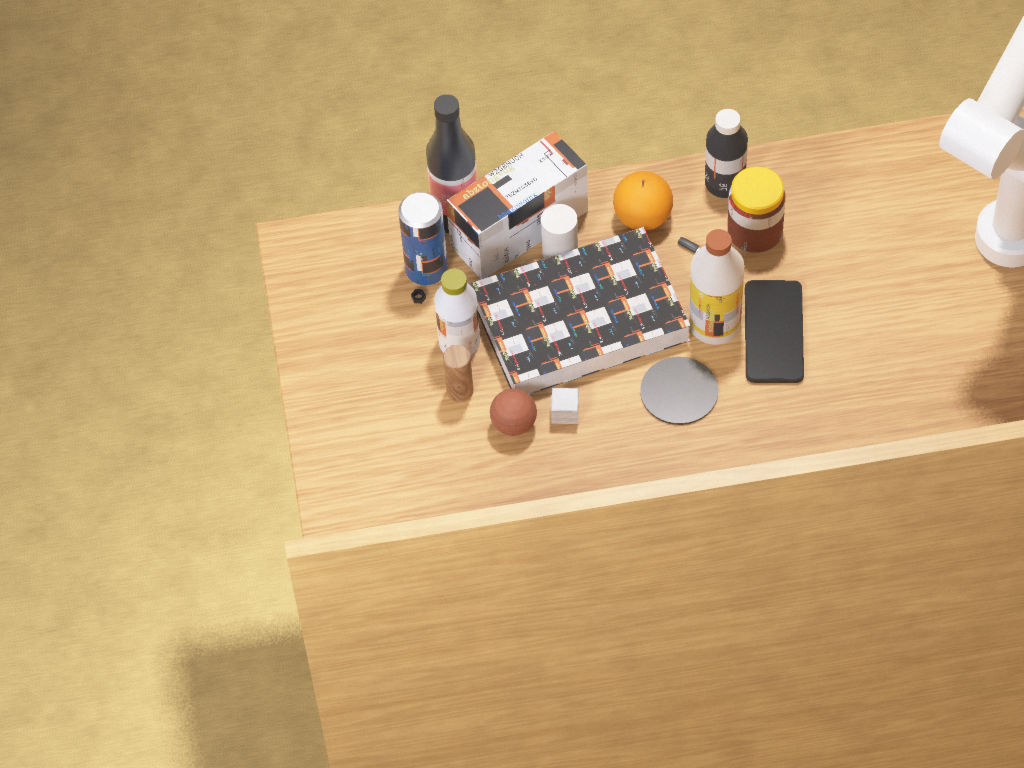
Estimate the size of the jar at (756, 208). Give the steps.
Physical span ≈ 10.8 cm
Edges: (753, 251), (759, 167)
Span in the image = √((759 - 753)² + (251 - 167)²) = 84 px
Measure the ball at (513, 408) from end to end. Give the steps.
Physical span ≈ 5.6 cm
Edges: (513, 388), (513, 435)
Span in the image = 435 - 388 = 47 px
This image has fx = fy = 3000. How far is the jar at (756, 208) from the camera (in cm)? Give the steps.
Depth = focal length · physical span / span in the image = 3000 · 10.8 / 84 = 385.7 cm
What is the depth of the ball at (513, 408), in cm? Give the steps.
Depth = focal length · physical span / span in the image = 3000 · 5.6 / 47 = 357.4 cm
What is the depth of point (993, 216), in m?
3.698
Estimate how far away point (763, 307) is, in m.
3.672
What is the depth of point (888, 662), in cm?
350.9
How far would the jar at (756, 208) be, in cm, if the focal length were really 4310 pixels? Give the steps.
Depth = focal length · physical span / span in the image = 4310 · 10.8 / 84 = 554.1 cm
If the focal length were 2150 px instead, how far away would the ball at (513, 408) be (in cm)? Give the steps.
Depth = focal length · physical span / span in the image = 2150 · 5.6 / 47 = 256.2 cm
